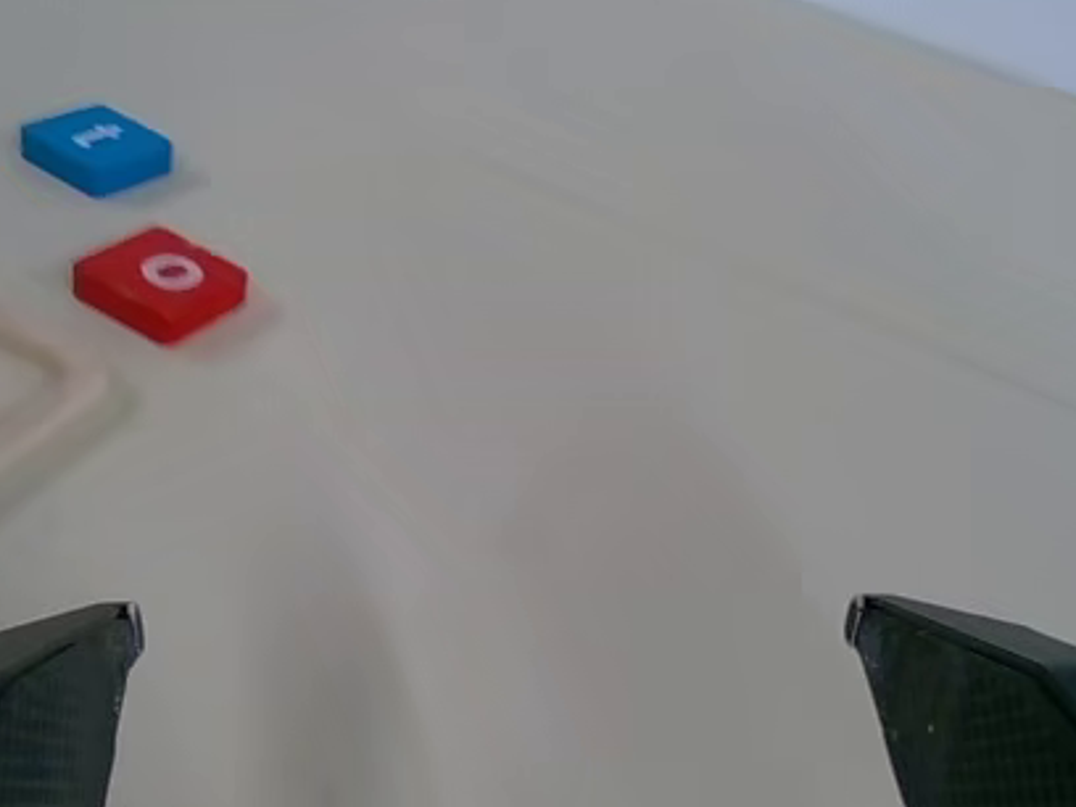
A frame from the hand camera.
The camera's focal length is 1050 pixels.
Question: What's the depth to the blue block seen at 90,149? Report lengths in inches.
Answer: Maybe 12.6 inches.

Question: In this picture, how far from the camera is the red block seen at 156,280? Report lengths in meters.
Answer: 0.277 meters.

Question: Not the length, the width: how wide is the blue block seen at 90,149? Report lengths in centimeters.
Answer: Somewhere near 3.9 centimeters.

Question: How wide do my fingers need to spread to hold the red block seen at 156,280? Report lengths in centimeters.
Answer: 3.7 centimeters

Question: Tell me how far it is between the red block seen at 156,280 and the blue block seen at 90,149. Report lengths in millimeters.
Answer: Close to 77 millimeters.

